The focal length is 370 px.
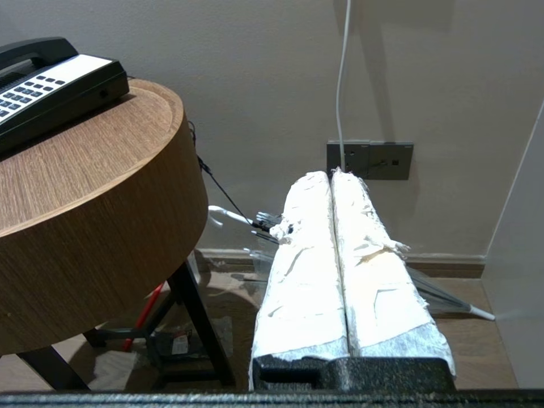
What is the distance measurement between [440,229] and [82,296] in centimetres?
77.8

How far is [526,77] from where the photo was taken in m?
0.61

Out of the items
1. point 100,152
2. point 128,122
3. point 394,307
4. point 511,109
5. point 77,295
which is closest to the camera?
point 394,307

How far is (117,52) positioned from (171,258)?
0.44 metres

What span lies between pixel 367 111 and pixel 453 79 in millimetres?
161

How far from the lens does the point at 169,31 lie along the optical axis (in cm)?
65.4

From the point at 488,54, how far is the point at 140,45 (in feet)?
2.01

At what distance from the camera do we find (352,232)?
0.09 metres

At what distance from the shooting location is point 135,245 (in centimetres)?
41.5

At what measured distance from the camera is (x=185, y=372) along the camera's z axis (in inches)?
32.16

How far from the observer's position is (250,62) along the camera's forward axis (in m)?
0.67

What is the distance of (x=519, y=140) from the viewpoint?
68.7 centimetres

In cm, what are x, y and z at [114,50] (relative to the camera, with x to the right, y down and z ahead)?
(-29.1, -28.3, 69.2)

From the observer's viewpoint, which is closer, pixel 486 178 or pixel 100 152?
pixel 100 152

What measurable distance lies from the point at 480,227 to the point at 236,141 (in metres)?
0.62

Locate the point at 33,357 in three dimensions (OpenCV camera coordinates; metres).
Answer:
(-0.310, 0.199, 0.489)

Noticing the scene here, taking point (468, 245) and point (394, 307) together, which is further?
point (468, 245)

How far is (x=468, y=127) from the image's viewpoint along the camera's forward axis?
685 millimetres

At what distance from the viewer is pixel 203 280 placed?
1.05 meters

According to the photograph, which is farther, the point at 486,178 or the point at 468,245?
the point at 468,245

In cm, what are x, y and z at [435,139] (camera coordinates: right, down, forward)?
(32.9, -13.0, 71.2)

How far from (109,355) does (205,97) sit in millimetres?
657

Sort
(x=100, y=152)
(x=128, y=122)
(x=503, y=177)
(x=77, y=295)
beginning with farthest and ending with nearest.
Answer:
(x=503, y=177)
(x=128, y=122)
(x=100, y=152)
(x=77, y=295)
